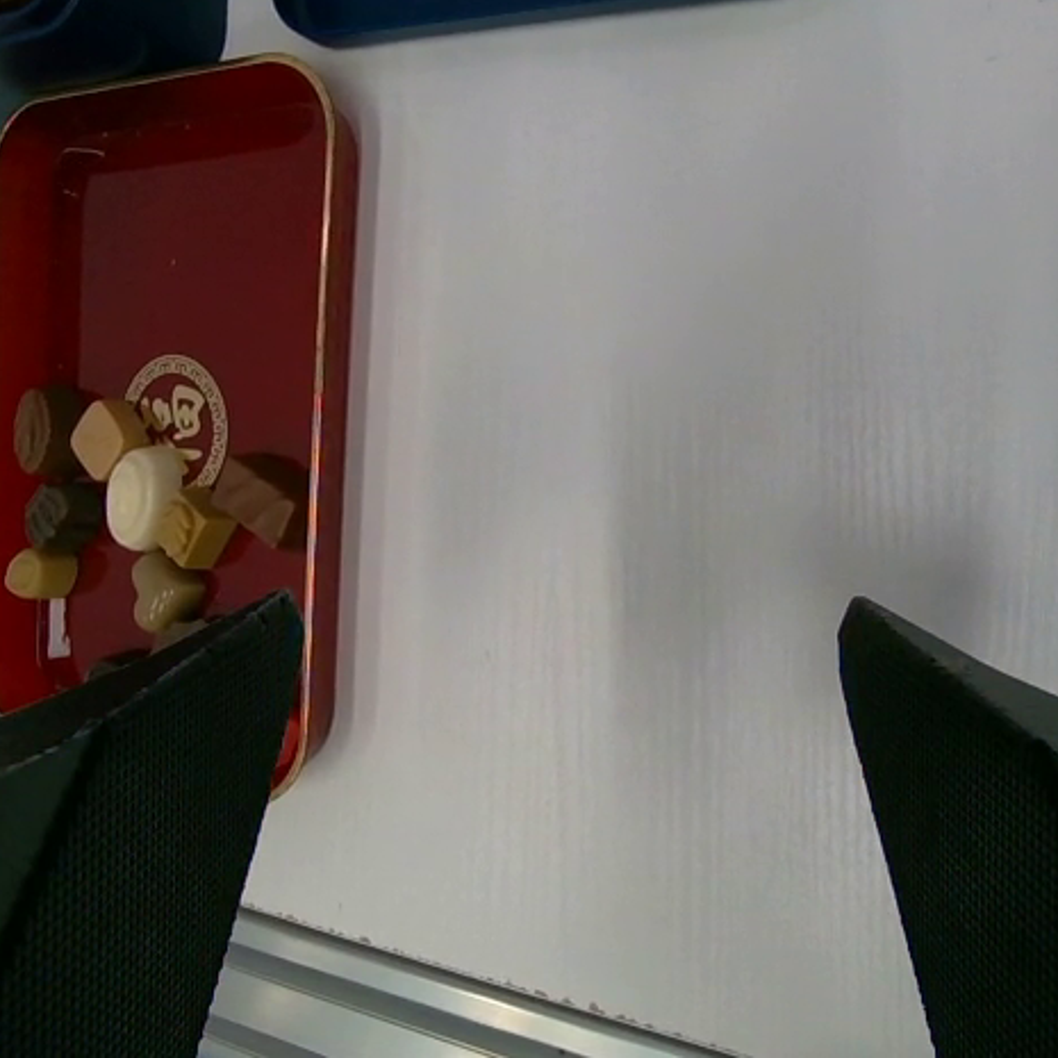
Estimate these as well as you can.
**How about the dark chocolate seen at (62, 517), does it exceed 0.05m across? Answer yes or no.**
no

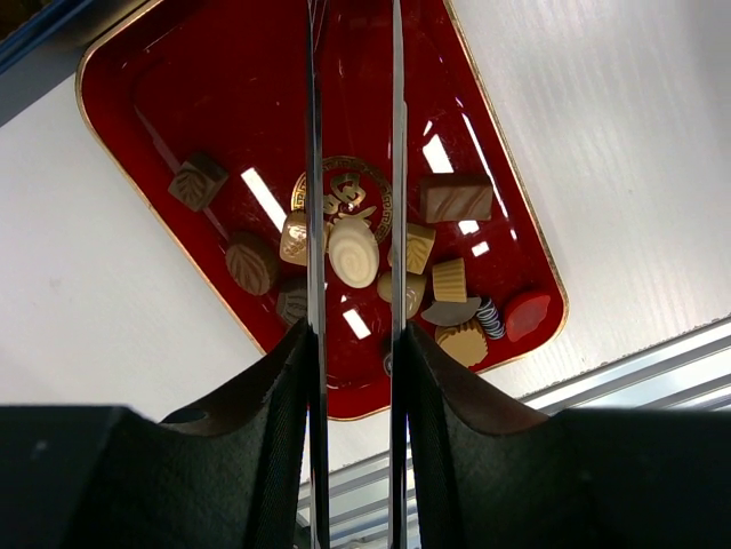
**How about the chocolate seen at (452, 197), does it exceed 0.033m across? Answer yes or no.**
no

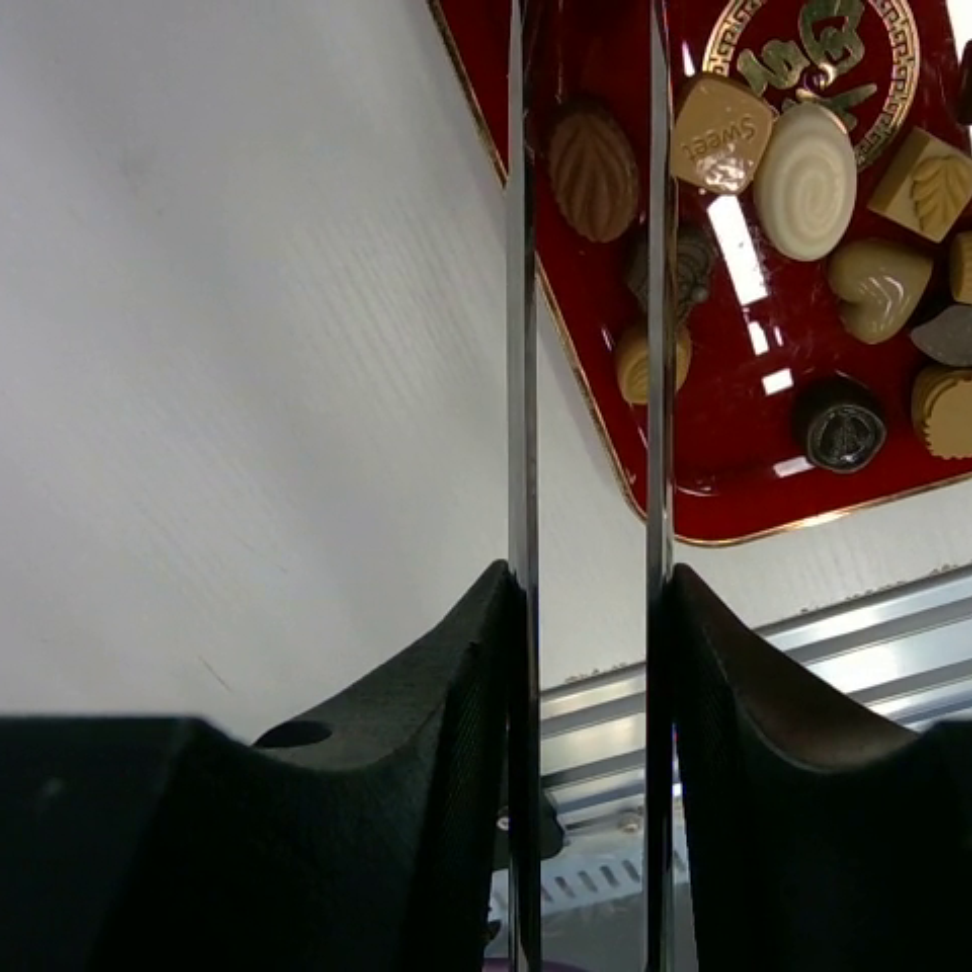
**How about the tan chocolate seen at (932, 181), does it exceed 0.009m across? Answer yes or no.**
yes

